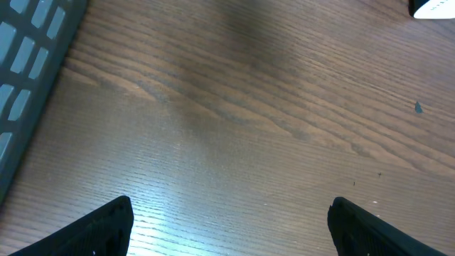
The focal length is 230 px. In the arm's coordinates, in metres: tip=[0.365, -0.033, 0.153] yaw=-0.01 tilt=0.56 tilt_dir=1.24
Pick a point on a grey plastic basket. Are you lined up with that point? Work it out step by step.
Grey plastic basket: at (38, 21)
Going straight down, the gripper lands at: (199, 168)
Error right in the image ≈ -0.124 m
Error up in the image ≈ 0.114 m
Image right, in the arm's axes = (cos(yaw), sin(yaw)) = (cos(-0.01), sin(-0.01)) = (1.000, -0.010)
Image up, in the arm's axes = (-sin(yaw), cos(yaw)) = (0.010, 1.000)
Move = error right × image right + error up × image up = -0.124 × (1.000, -0.010) + 0.114 × (0.010, 1.000) = (-0.123, 0.115) m
New position = tip + move = (0.365, -0.033) + (-0.123, 0.115) = (0.242, 0.082) m
Distance to move = √((-0.123)² + 0.115²) = 0.168 m
Lined up (within 0.02 m)? 0.168 ≥ 0.02, so no
